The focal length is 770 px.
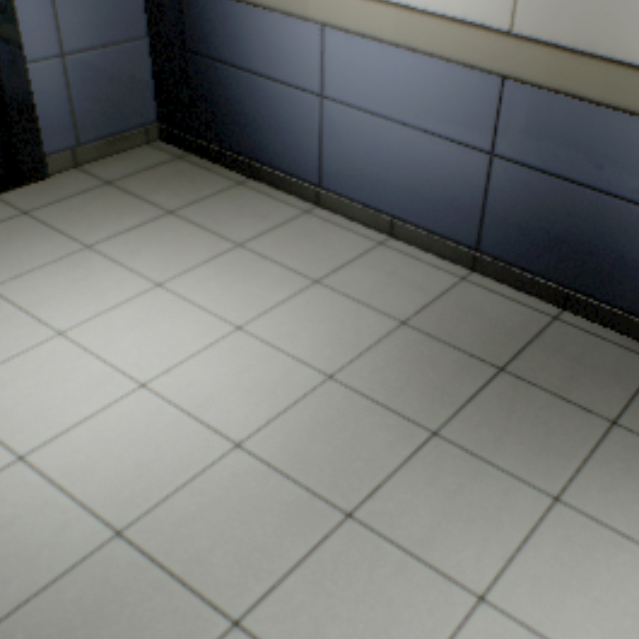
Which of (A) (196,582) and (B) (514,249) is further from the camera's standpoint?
(B) (514,249)

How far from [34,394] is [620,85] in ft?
8.12

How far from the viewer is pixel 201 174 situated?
15.0 feet

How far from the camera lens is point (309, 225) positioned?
13.5 ft

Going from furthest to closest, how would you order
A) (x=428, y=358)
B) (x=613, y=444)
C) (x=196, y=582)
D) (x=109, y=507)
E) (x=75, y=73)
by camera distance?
(x=75, y=73)
(x=428, y=358)
(x=613, y=444)
(x=109, y=507)
(x=196, y=582)

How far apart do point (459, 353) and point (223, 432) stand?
104 centimetres

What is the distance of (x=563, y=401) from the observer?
295 cm

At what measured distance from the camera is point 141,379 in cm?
305

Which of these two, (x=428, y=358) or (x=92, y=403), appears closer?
(x=92, y=403)

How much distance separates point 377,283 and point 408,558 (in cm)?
158

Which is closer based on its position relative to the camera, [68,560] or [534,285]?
[68,560]

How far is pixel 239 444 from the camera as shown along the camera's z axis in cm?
276

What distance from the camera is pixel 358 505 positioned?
252 cm

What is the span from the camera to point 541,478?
2.61 meters

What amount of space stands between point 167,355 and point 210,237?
3.19 ft

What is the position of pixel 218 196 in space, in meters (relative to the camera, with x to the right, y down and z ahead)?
(-0.53, -0.67, 4.35)

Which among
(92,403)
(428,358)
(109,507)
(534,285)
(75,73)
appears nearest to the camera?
(109,507)

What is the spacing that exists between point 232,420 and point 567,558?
1.27m

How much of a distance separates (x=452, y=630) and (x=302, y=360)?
131 centimetres

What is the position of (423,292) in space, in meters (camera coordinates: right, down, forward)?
(0.50, -0.12, 3.58)

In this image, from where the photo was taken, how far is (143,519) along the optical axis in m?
2.49

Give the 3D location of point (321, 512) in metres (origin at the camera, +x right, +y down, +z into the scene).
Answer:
(0.02, 0.63, 2.50)

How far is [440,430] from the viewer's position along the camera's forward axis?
9.24 feet
